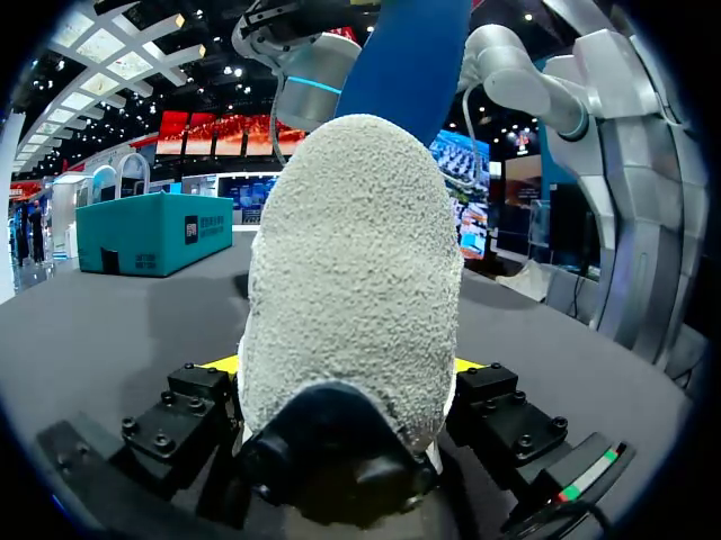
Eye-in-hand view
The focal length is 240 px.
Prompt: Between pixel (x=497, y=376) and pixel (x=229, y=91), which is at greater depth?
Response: pixel (x=229, y=91)

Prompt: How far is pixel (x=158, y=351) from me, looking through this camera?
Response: 5.3 inches

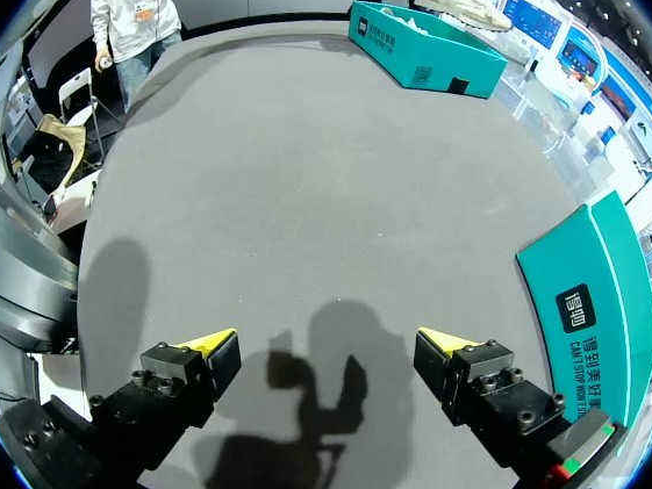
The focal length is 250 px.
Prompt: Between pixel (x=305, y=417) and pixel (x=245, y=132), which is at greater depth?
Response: pixel (x=245, y=132)

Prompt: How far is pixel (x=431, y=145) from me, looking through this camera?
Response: 13.9 inches

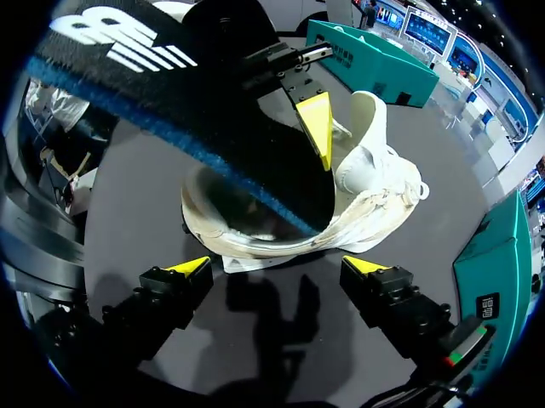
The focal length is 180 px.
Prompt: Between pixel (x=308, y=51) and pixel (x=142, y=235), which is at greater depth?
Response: pixel (x=142, y=235)

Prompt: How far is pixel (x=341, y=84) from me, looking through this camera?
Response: 15.1 inches

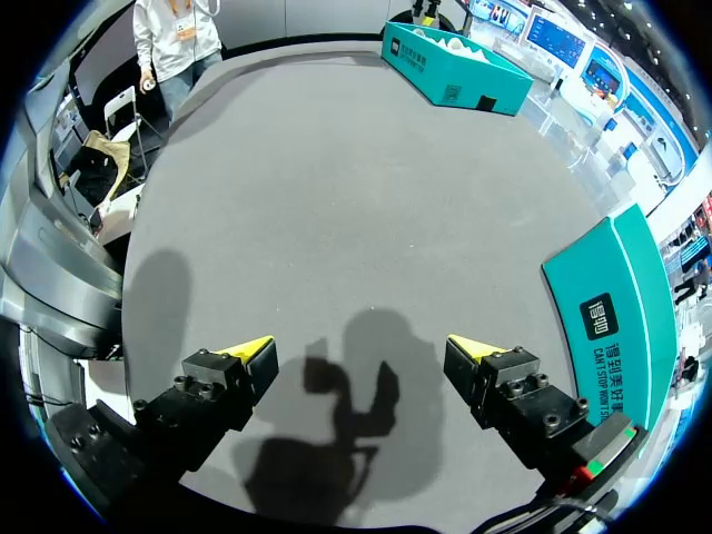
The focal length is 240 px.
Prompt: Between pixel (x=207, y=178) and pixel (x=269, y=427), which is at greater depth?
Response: pixel (x=207, y=178)

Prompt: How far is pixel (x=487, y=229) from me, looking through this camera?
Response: 11.6 inches

